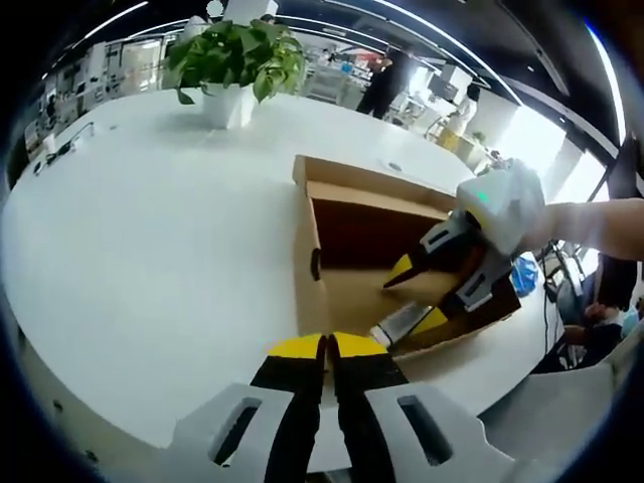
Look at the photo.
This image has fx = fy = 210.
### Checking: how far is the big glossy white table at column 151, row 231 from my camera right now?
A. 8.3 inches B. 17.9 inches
A

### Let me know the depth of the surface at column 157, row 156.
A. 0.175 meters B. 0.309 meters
B

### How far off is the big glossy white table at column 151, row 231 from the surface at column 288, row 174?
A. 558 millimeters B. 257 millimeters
B

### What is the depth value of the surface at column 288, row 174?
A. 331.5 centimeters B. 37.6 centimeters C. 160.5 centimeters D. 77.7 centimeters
B

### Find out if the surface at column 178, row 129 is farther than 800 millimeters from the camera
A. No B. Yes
A

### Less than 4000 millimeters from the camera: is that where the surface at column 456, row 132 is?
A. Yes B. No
A

